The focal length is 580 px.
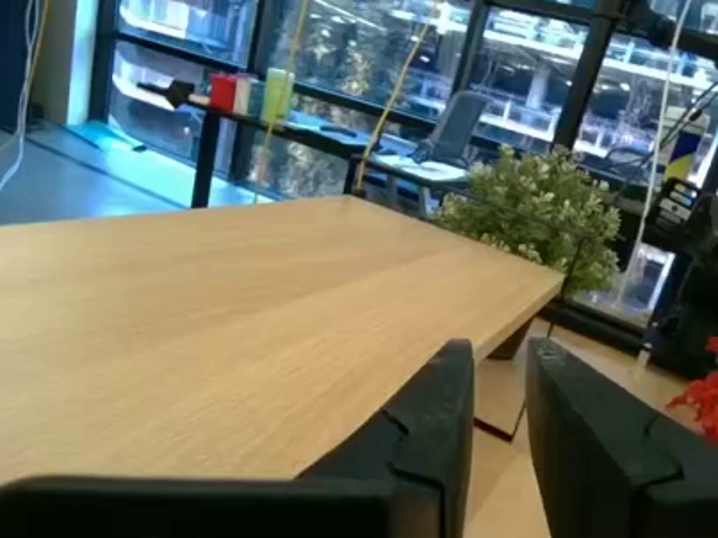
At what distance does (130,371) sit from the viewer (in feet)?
0.614

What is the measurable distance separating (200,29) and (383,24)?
121.2cm

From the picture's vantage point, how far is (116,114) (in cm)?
412.3

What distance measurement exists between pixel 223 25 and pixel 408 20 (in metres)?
1.182

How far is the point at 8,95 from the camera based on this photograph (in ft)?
12.379

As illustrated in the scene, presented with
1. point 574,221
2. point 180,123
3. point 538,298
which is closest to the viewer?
point 538,298

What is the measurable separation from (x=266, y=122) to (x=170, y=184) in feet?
4.972

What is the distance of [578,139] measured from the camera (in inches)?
45.04

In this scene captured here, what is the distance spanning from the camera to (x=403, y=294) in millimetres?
304

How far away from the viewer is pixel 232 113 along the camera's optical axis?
100.81 inches

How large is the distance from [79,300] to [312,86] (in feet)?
10.731

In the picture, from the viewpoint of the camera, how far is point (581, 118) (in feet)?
3.582

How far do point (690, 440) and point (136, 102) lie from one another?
172.76 inches

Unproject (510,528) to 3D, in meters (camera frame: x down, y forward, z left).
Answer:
(0.170, 0.368, -0.099)

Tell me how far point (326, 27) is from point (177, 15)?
1.043 metres

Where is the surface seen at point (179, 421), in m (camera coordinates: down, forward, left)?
(0.043, 0.170, 0.050)

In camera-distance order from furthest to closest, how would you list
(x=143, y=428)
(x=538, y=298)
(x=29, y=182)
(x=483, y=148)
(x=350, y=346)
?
(x=29, y=182) → (x=483, y=148) → (x=538, y=298) → (x=350, y=346) → (x=143, y=428)

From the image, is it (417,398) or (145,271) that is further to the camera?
(145,271)

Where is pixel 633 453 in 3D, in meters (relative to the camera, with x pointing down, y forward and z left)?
(0.020, 0.061, -0.030)

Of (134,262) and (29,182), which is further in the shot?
(29,182)

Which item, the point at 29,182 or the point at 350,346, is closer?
the point at 350,346

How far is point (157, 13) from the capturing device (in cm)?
369.9

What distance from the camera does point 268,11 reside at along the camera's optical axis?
11.059 ft
